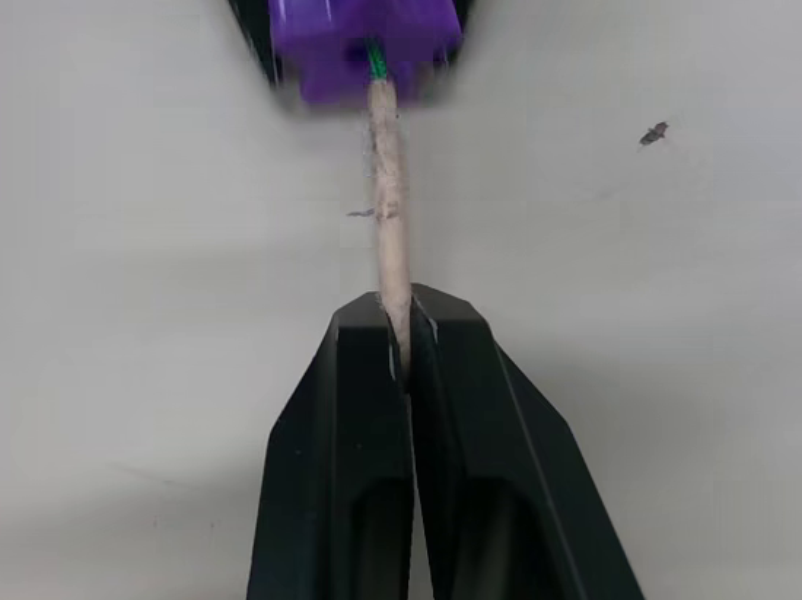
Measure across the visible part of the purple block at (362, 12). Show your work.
True size ≈ 3.2 cm
Opposite edges: (270, 12), (455, 12)
Size in pixels = 455 - 270 = 185 px
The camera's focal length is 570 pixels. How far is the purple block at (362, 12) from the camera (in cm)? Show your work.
Depth = focal length · true size / size in pixels = 570 · 3.2 / 185 = 9.9 cm
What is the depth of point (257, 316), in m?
0.101
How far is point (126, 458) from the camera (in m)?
0.094
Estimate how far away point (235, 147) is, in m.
0.114
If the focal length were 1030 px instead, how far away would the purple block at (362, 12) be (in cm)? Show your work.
Depth = focal length · true size / size in pixels = 1030 · 3.2 / 185 = 17.8 cm
